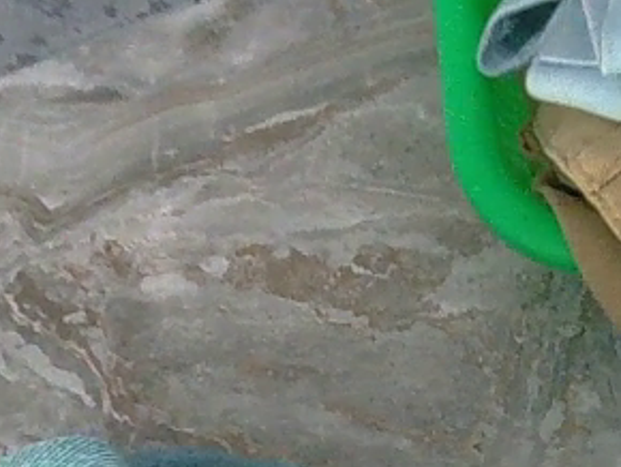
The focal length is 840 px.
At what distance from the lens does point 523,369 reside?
14.52 inches

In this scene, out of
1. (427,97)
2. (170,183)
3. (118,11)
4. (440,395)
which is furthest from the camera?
(118,11)

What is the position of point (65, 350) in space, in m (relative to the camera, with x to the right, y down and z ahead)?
(-0.142, 0.067, 0.472)

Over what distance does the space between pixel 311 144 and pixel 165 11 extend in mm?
164

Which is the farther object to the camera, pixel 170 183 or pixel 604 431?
pixel 170 183

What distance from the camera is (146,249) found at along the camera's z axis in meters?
0.48

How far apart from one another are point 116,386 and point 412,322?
16.7cm

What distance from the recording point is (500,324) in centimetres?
38.2

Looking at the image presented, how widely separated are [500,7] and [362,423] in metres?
0.19

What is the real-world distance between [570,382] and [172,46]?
32.7 centimetres

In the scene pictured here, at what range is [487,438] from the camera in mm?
362

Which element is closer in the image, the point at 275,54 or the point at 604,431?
the point at 604,431

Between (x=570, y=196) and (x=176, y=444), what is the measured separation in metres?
0.23

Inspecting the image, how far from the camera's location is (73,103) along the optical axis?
55.9 centimetres

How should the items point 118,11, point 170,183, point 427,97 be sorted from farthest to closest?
point 118,11
point 170,183
point 427,97

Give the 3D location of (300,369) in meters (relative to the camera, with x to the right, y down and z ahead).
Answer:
(-0.005, 0.067, 0.409)

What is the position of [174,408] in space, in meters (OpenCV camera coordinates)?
(-0.071, 0.091, 0.427)

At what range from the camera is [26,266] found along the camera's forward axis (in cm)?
51.3

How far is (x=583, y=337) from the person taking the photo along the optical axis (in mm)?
366

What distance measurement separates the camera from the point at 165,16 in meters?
0.56

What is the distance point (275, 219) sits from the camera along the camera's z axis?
45.5 centimetres

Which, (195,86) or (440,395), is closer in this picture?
(440,395)

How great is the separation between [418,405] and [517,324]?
0.186 ft
